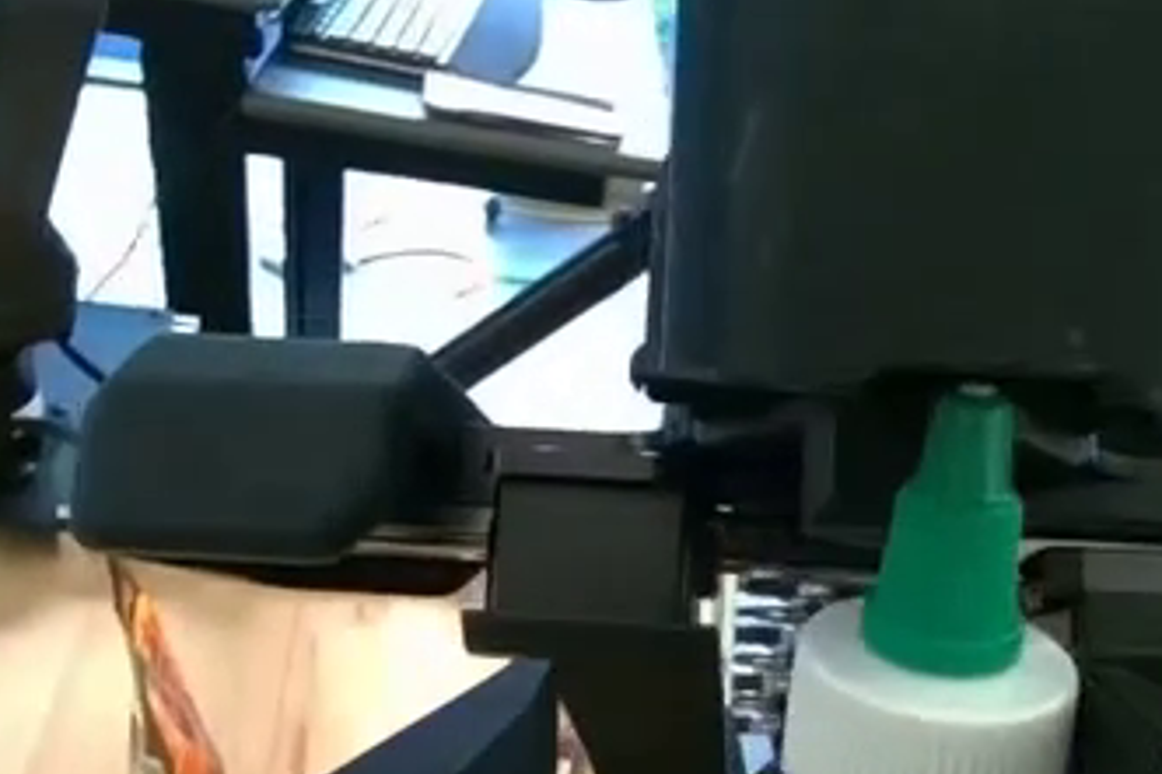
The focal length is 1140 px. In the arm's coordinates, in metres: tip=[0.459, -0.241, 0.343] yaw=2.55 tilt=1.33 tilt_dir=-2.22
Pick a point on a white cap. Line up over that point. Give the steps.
White cap: pixel (929, 737)
Going straight down, the gripper lands at: (812, 713)
Gap right in the image: about 0.007 m
Gap up in the image: about -0.009 m
Image right, in the arm's axes = (cos(yaw), sin(yaw)) = (cos(2.55), sin(2.55)) = (-0.830, 0.558)
Image up, in the arm's axes = (-sin(yaw), cos(yaw)) = (-0.558, -0.830)
Move = gap right * image right + gap up * image up = 0.007 * (-0.830, 0.558) + (-0.009) * (-0.558, -0.830) = (-0.001, 0.011) m
Target = tip + move = (0.459, -0.241) + (-0.001, 0.011) = (0.458, -0.230) m
Length of the move = sqrt((-0.001)^2 + 0.011^2) = 0.011 m
Lined up before the move (within 0.02 m)? 0.011 < 0.02, so yes
